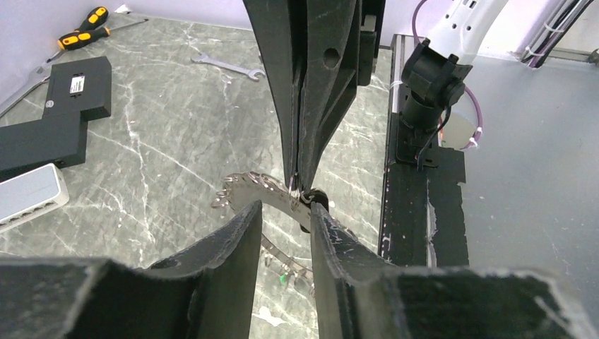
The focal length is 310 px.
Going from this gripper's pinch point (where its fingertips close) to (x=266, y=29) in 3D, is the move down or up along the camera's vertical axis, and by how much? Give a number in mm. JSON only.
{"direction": "up", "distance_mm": 84}

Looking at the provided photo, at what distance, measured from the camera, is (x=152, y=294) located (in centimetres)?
4.4

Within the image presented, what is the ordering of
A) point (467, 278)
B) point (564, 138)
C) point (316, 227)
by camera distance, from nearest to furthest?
point (467, 278)
point (316, 227)
point (564, 138)

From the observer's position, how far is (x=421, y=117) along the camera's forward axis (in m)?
0.50

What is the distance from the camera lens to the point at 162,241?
0.42 m

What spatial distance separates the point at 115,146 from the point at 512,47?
84.9 centimetres

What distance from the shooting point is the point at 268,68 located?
0.15 m

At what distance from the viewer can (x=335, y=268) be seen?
7.2cm

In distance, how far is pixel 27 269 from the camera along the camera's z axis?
0.110 feet

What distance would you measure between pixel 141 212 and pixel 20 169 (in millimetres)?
203

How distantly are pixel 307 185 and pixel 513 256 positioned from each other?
1.257ft

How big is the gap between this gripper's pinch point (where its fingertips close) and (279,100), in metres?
0.06

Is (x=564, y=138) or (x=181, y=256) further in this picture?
(x=564, y=138)

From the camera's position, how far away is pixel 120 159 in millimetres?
496

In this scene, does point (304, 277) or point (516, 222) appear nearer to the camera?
point (304, 277)

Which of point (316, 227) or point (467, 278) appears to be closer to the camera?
point (467, 278)

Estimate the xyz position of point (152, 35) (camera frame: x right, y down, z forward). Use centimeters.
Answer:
(-34.1, -31.7, 70.7)

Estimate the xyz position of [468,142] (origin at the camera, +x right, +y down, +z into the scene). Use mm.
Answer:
(296, -51, 528)

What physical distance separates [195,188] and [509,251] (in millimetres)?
459

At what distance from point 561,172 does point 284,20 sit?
56.9 centimetres

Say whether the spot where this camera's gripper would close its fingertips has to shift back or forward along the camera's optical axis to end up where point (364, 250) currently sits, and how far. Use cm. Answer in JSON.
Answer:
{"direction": "back", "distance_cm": 6.1}

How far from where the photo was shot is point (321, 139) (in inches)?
7.36

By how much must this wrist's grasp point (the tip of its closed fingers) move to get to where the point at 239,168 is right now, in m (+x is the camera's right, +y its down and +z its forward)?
(-0.089, -0.022, 0.341)

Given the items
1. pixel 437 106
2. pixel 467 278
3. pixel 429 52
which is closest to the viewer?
pixel 467 278

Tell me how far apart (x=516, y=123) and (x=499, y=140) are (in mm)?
64

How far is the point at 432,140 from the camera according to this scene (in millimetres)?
507

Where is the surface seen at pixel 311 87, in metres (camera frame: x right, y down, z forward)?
(0.007, -0.042, 0.153)
